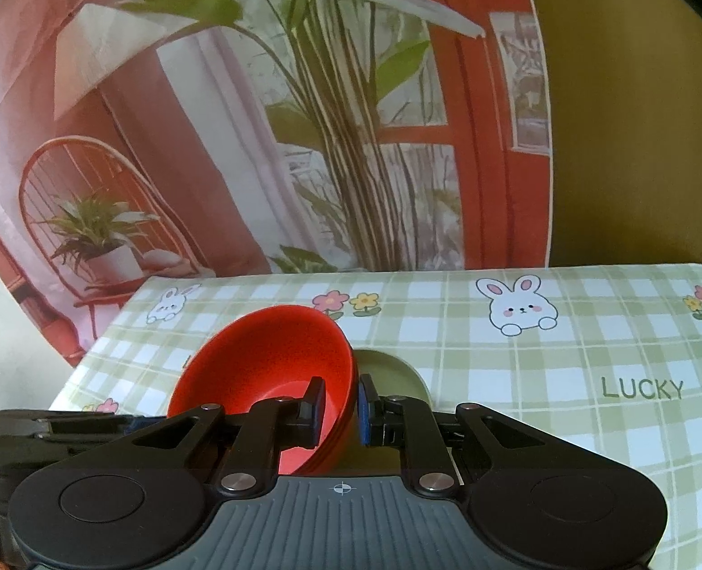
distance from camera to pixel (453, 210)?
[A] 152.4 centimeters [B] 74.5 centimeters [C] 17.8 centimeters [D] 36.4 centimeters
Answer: [D] 36.4 centimeters
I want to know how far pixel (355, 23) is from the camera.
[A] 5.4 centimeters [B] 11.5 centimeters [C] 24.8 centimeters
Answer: [C] 24.8 centimeters
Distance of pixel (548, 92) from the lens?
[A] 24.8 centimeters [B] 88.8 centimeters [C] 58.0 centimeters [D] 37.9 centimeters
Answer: [A] 24.8 centimeters
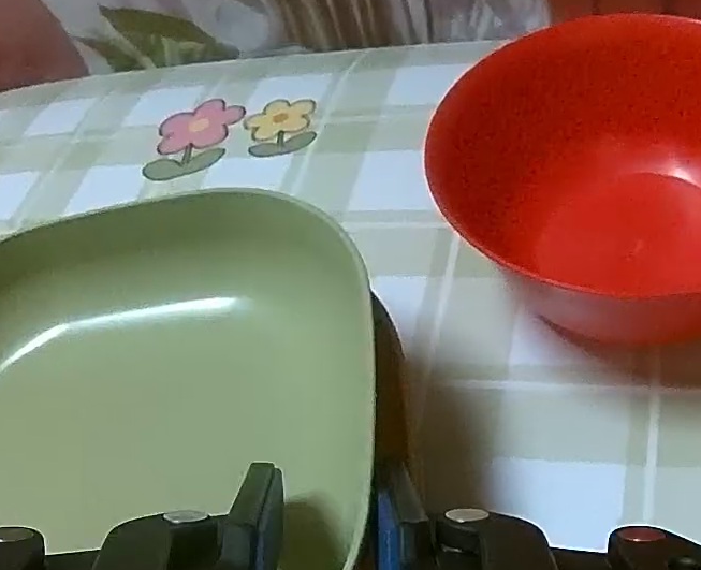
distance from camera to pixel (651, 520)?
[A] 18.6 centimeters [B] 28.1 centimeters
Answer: [A] 18.6 centimeters
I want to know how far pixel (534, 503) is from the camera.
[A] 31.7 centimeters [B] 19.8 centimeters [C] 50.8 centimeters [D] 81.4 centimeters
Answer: [B] 19.8 centimeters
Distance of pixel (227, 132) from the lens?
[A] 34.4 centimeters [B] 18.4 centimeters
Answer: [A] 34.4 centimeters
